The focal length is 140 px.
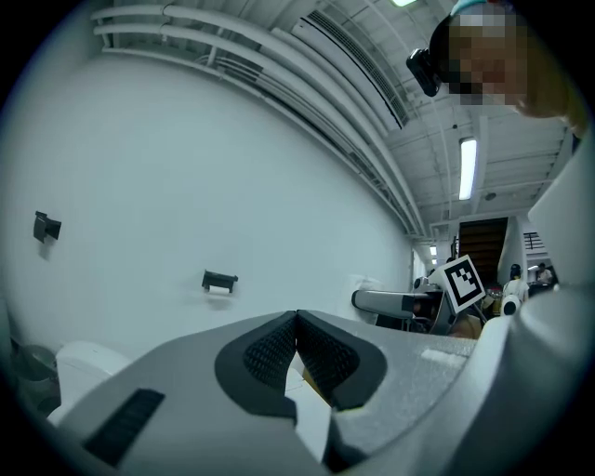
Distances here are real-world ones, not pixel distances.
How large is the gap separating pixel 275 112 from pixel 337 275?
1.826 m

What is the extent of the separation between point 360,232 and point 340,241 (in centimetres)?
47.6

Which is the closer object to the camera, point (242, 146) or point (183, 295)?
point (183, 295)

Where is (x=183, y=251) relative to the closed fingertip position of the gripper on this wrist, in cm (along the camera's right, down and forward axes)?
(-65.2, 2.4, 55.2)

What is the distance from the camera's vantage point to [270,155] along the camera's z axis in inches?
42.43

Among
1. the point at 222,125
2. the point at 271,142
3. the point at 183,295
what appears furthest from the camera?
the point at 271,142

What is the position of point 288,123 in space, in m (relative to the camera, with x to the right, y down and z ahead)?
(-0.099, -1.226, 1.253)

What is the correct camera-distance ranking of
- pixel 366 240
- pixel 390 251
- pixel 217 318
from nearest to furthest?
pixel 217 318 → pixel 366 240 → pixel 390 251

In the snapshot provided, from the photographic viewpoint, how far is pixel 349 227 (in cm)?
163.3

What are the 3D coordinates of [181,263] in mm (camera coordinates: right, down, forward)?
(-649, 145, 648)

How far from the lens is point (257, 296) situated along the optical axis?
89.3cm

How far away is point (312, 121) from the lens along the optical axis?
4.391ft

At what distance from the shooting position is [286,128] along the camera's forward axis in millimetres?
1229

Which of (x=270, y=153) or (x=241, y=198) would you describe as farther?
(x=270, y=153)

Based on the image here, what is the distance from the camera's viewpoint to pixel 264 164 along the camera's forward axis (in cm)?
104.0

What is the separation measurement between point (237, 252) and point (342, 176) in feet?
5.169

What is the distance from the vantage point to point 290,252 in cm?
109.4

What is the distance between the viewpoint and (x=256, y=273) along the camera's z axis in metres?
0.910

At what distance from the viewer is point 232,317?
775mm

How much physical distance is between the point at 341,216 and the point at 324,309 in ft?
3.343

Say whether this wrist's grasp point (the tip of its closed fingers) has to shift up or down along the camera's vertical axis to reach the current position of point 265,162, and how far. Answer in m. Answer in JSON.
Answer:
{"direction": "up", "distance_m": 0.668}

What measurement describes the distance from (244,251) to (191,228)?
1.164 ft

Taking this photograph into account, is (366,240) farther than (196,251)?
Yes

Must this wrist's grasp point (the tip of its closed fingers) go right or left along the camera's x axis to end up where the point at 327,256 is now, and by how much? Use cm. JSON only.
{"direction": "right", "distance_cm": 28.3}

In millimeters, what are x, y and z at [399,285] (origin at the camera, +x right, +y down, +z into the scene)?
(2367, 1129, 2770)

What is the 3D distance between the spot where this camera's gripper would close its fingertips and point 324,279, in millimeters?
1253

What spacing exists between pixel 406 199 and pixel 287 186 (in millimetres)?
2436
